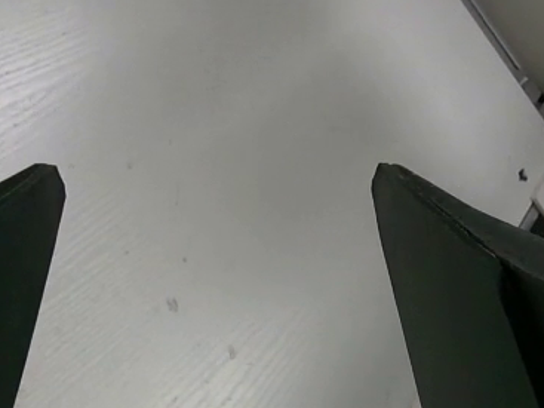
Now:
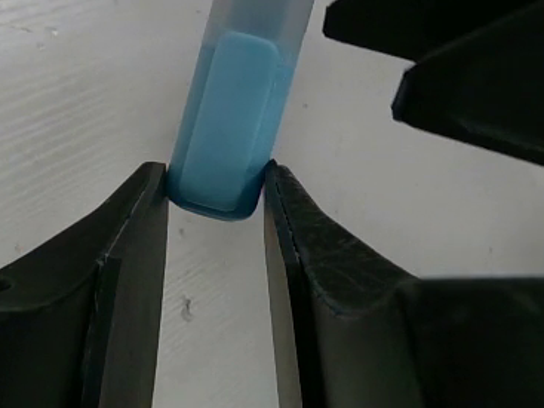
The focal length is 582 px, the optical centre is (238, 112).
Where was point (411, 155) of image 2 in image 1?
[268, 189]
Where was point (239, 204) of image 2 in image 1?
moved
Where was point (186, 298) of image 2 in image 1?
hidden
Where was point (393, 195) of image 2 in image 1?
[253, 232]
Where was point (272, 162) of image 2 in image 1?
on the gripper
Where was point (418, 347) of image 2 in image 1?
on the gripper
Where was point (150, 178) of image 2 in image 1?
on the gripper
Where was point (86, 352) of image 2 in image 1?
on the gripper
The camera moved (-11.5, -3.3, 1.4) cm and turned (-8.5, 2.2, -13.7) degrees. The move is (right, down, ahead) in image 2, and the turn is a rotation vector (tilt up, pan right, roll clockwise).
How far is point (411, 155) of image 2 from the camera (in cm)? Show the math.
Same point in image 1: (268, 189)
Lens distortion: small
Without the rotation = (268, 189) rotated by (8.5, -2.2, 13.7) degrees = (237, 105)
Shift in x = 237 - 411 = -174 px
Pixels from centre = 237 - 238 = -1 px
Depth = (focal length * move right - pixels from centre * move ahead) / shift = (582 * (-11.5) - (-1) * 1.4) / (-174) = (-6693 - (-1.4)) / (-174) = -6691.6 / (-174) = 38.5 cm
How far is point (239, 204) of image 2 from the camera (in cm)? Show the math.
Same point in image 1: it moved, so can't triangulate
Depth: about 13.7 cm
